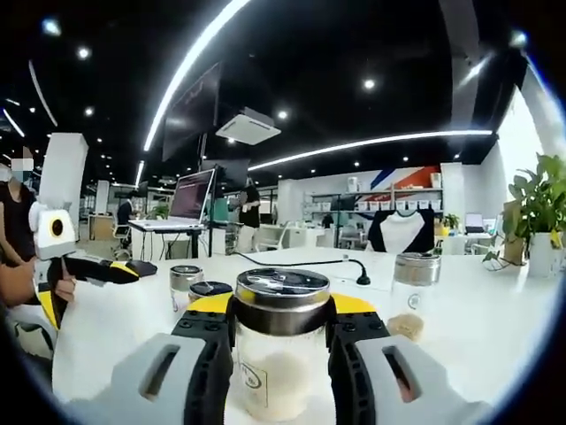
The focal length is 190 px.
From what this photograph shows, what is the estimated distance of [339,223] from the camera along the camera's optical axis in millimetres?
3660

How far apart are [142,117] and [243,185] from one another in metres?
3.083

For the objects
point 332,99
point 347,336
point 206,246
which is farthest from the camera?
point 332,99

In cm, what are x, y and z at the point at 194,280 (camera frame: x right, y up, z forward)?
(-10.2, -7.9, 19.1)

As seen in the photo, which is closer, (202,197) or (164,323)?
(164,323)

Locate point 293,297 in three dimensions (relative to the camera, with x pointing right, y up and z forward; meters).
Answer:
(0.006, -0.040, 0.083)

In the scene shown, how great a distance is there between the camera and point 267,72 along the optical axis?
214.7 cm

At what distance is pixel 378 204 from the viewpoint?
4502 millimetres

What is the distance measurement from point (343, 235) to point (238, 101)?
365.4 cm

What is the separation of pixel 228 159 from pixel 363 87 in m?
2.312

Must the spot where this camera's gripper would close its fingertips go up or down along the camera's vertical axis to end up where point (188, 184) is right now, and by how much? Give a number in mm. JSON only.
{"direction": "up", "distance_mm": 192}

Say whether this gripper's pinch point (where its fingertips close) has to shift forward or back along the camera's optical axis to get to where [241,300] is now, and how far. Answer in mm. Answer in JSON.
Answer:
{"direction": "back", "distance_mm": 39}

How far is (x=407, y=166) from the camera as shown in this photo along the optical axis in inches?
163.05

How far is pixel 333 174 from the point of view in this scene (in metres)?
5.411

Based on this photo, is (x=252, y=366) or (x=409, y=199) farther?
(x=409, y=199)

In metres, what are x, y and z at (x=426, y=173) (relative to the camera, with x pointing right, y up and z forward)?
(3.779, 0.998, 3.696)

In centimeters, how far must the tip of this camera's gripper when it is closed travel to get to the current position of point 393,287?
11.3

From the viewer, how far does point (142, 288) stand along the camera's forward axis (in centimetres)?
28.6

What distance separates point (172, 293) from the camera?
0.601 ft

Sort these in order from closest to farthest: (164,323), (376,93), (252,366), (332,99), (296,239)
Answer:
(252,366), (164,323), (376,93), (332,99), (296,239)

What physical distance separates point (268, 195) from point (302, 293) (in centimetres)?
591.8

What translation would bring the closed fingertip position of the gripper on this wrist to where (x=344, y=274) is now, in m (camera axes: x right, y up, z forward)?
(0.181, -0.132, 0.397)

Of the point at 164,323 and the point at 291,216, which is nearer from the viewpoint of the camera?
the point at 164,323

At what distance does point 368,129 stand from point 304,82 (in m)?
1.858

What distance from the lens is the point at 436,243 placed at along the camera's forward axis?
6.014 ft

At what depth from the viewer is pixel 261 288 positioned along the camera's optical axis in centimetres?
9.0

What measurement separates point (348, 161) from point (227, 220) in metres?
4.396
